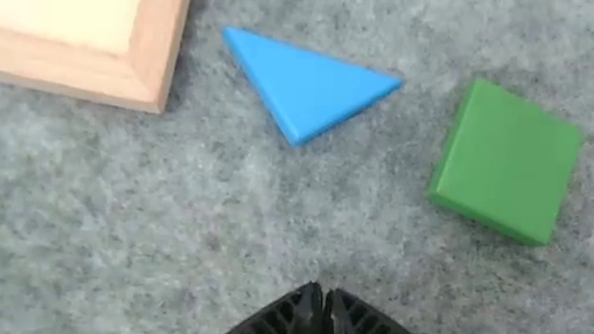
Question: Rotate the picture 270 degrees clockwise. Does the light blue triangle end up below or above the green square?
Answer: below

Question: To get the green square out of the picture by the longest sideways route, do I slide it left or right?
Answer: left

